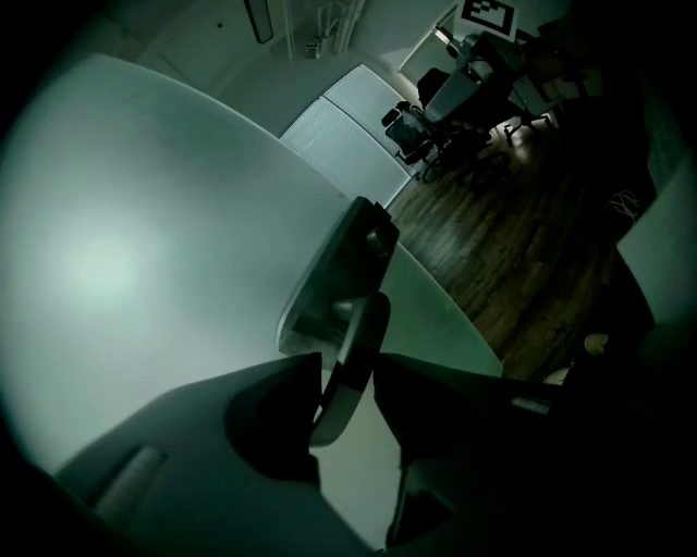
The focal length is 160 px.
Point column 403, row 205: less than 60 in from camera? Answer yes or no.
No
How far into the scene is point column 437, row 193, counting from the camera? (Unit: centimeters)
About 183.4 cm
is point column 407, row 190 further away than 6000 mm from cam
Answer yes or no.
No
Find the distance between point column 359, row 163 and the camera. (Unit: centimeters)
About 251.5 cm
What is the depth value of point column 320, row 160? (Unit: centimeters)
About 238.4 cm
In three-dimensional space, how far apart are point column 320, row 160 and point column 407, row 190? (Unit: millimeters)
About 1560 mm
